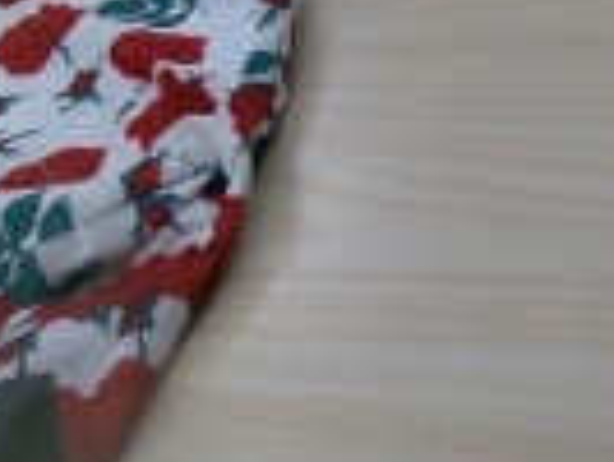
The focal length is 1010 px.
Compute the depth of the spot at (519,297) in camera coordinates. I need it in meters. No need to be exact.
0.21
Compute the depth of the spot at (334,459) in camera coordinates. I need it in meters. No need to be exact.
0.18
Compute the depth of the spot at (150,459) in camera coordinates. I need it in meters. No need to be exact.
0.20
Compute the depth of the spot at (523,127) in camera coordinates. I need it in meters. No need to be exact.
0.26
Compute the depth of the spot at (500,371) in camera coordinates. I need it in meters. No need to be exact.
0.19
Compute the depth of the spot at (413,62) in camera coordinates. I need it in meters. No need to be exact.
0.29
